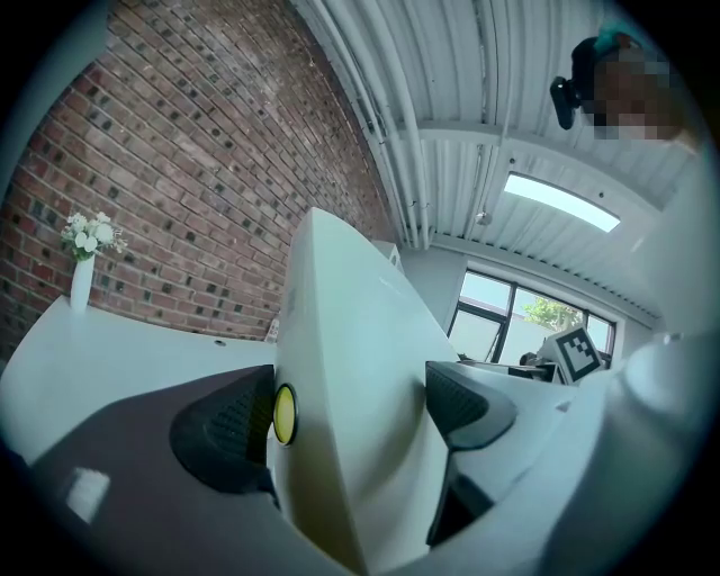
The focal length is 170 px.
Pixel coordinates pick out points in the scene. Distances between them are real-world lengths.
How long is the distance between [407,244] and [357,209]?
1.585 meters

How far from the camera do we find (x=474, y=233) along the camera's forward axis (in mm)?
2320

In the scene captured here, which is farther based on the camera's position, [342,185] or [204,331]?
[342,185]

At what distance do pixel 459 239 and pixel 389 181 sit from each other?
1.685 meters

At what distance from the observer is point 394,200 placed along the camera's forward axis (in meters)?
1.949

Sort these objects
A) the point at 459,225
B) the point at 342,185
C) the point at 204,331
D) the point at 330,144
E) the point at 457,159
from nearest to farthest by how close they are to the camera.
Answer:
the point at 204,331 < the point at 330,144 < the point at 342,185 < the point at 457,159 < the point at 459,225

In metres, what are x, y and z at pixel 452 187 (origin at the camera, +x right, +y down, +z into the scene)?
(1.163, -1.203, 1.745)

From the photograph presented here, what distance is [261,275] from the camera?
883 millimetres

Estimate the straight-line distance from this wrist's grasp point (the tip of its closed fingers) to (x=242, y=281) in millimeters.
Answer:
918

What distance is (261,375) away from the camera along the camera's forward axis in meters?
0.085

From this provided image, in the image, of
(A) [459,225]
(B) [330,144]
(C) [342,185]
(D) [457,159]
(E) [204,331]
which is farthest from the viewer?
(A) [459,225]

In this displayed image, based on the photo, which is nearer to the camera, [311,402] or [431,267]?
[311,402]

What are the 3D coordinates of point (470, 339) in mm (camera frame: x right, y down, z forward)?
(1854, 878, 2415)

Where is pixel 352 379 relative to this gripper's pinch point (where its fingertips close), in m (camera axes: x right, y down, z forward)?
(-0.011, -0.003, -0.026)

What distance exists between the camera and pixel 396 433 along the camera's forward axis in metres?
0.078

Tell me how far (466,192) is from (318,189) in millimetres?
1812

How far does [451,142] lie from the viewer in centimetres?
123.4

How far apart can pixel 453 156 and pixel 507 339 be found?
9.075 feet

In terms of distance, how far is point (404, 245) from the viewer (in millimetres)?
2908

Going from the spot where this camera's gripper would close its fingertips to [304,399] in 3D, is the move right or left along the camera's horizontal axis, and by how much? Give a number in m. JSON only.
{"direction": "left", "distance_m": 0.035}

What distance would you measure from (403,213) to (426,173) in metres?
0.570

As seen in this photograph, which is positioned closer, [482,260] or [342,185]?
[342,185]

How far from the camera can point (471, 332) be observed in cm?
243.6

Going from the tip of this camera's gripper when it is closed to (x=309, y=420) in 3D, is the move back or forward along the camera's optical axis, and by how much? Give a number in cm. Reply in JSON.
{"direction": "back", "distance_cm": 4.3}

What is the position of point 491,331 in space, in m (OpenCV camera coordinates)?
(2.200, 0.754, 2.330)

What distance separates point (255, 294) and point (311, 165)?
2.780ft

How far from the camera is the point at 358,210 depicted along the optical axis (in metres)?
1.496
